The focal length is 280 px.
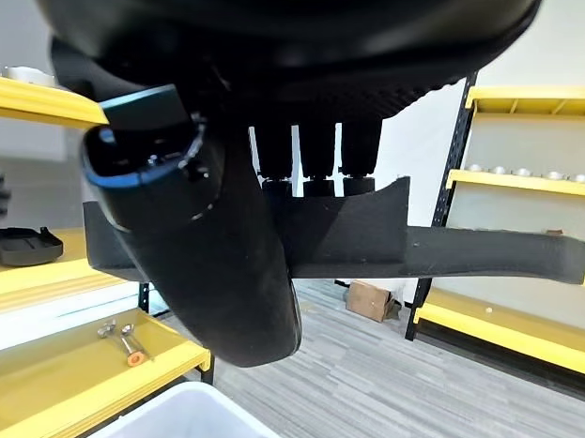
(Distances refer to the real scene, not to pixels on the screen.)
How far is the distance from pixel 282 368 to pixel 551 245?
132.0 cm

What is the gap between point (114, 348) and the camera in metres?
0.935

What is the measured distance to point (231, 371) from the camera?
117.8 centimetres

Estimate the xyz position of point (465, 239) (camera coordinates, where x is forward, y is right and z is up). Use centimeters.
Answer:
(10.1, 6.2, -0.7)

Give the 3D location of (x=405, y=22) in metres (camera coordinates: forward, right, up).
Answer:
(0.043, 0.017, 0.029)

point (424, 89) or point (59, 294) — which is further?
point (59, 294)

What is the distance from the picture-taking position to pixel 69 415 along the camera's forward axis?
0.702 metres

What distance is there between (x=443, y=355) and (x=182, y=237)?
69.60 inches

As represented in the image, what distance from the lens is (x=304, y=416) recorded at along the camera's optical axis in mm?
997

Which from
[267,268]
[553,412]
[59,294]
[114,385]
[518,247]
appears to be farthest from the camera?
[553,412]

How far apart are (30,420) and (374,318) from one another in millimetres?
1618

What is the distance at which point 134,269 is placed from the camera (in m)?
0.107

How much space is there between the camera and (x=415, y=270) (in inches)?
3.68

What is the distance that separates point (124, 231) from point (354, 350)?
1.562m

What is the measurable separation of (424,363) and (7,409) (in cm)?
156.6

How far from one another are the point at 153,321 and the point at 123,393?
0.302 m

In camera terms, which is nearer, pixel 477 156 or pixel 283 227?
pixel 283 227

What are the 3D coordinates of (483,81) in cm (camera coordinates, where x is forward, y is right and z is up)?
(154.1, 102.4, 74.0)

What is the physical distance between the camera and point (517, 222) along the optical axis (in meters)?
1.487

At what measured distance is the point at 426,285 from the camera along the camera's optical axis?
1.583 metres

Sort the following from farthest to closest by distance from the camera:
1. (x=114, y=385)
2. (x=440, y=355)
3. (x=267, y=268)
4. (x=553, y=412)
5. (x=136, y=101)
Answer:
(x=440, y=355)
(x=553, y=412)
(x=114, y=385)
(x=267, y=268)
(x=136, y=101)

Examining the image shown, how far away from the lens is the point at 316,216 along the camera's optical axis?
95mm

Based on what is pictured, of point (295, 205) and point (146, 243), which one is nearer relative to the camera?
point (146, 243)
